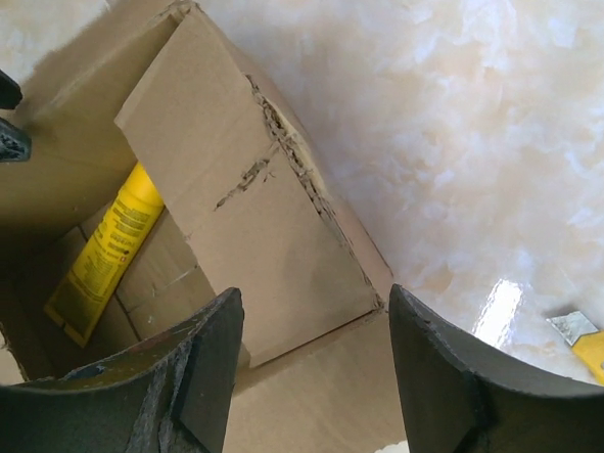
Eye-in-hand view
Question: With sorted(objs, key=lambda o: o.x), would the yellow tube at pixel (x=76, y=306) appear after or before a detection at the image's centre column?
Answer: before

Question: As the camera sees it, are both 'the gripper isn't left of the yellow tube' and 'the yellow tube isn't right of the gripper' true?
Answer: yes

